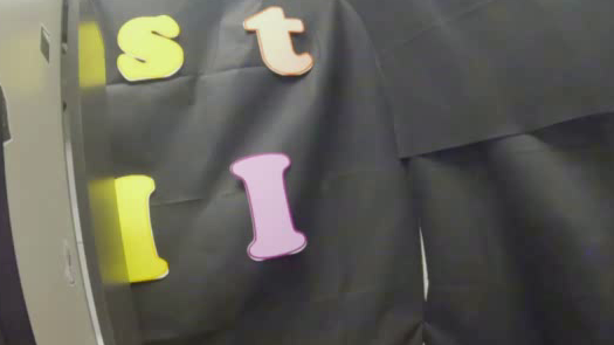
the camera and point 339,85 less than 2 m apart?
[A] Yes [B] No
A
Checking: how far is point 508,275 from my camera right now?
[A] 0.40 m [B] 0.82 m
B
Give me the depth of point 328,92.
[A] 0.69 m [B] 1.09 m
B
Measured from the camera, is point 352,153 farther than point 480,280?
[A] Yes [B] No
A
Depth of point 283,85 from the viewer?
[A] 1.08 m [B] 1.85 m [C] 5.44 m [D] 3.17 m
A
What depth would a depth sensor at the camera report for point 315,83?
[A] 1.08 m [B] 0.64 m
A
